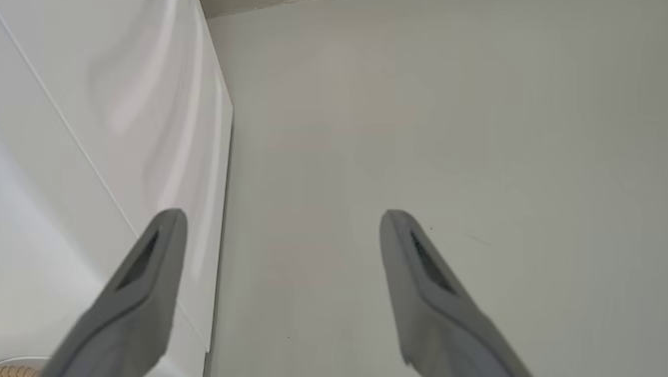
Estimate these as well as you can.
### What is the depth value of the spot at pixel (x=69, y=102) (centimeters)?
That's 27.8 cm.

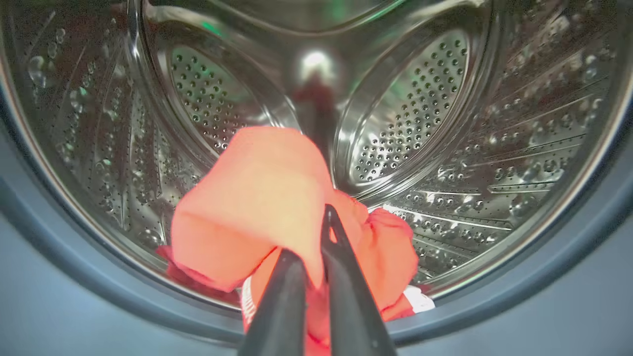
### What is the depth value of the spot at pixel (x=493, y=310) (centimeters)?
That's 14.4 cm.

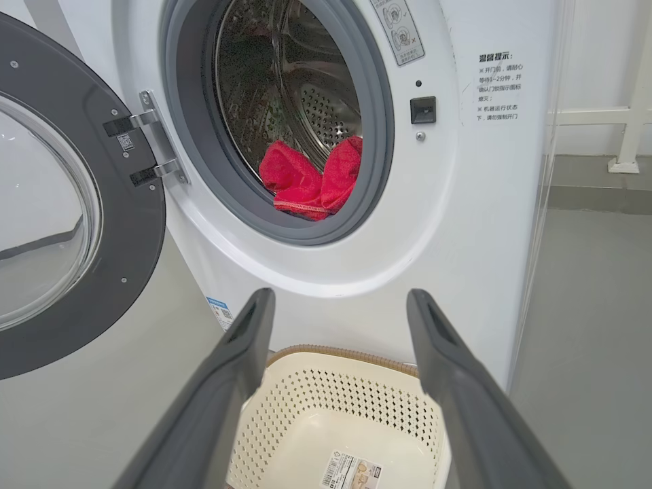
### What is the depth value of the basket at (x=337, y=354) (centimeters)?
That's 52.7 cm.

